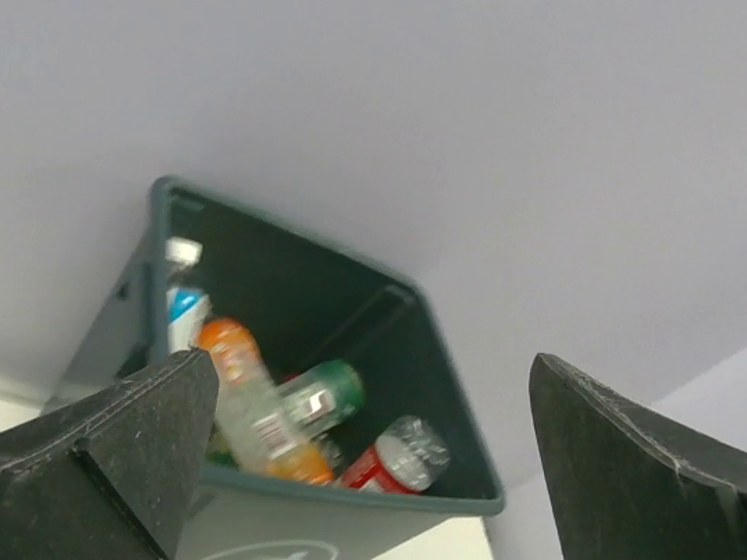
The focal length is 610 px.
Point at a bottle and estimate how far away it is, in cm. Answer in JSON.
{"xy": [271, 450], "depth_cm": 49.6}
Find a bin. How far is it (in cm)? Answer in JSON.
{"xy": [280, 534], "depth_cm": 43.4}
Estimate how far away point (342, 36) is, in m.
0.463
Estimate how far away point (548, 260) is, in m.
0.694
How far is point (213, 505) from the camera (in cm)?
36.9
